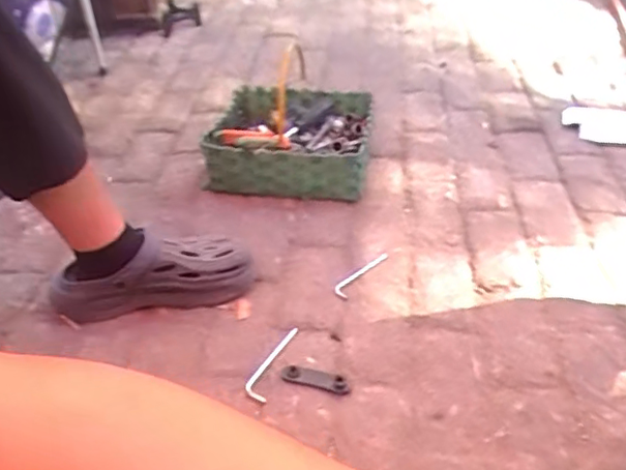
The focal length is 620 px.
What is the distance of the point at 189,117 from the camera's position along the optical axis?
1.548 metres

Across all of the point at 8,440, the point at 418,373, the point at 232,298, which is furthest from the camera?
the point at 232,298

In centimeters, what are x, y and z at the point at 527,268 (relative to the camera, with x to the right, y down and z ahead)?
(35.7, 5.6, 103.6)

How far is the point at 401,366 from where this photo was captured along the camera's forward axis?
877mm

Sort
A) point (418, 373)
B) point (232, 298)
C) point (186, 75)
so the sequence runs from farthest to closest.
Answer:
point (186, 75) > point (232, 298) > point (418, 373)

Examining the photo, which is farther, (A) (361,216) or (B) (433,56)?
(B) (433,56)

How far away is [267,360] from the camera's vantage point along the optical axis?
0.882 metres

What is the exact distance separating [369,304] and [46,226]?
24.96 inches

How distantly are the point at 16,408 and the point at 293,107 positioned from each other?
1133 millimetres

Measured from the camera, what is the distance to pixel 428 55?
6.014 ft

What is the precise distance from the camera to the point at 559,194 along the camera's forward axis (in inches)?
47.30

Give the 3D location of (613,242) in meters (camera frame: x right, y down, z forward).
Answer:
(0.524, 0.014, 1.085)

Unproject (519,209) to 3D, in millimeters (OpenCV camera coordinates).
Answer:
(391, -48, 1173)

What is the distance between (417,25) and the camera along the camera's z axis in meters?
2.063

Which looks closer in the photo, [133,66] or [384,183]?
[384,183]

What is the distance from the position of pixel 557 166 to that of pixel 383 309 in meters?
0.572

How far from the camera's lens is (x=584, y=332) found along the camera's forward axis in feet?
2.997

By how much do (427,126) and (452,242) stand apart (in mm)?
438

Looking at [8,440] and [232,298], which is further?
[232,298]

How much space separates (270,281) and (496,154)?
1.979 ft

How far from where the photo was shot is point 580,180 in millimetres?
1242

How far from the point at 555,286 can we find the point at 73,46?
146.5cm

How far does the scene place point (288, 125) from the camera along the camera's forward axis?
1.304 meters
